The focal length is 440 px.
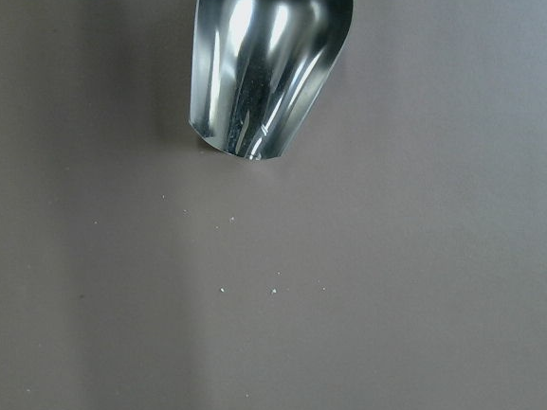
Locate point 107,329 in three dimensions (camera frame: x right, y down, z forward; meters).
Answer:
(-0.127, 0.096, 0.335)

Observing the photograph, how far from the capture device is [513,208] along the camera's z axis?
0.331 m

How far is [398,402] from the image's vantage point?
35.0cm

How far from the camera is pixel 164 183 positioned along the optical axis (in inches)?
12.62

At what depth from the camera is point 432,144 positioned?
32.2 centimetres

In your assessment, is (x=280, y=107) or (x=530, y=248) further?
(x=530, y=248)

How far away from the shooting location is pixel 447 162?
0.325 meters

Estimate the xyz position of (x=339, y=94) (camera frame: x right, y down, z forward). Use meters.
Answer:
(0.048, -0.080, 0.316)

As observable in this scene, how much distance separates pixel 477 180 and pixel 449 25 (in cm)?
11.4

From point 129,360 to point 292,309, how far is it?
0.132 metres

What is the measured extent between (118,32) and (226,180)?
0.419 ft

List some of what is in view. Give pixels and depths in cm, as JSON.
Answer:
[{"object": "metal scoop", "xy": [266, 61], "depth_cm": 28.8}]

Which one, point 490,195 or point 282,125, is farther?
point 490,195

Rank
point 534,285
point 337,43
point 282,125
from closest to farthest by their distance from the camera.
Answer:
point 337,43
point 282,125
point 534,285

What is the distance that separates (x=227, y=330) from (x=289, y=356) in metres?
0.052

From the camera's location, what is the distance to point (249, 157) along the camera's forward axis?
307 millimetres

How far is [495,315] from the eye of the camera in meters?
0.342

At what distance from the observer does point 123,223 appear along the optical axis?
1.062 feet
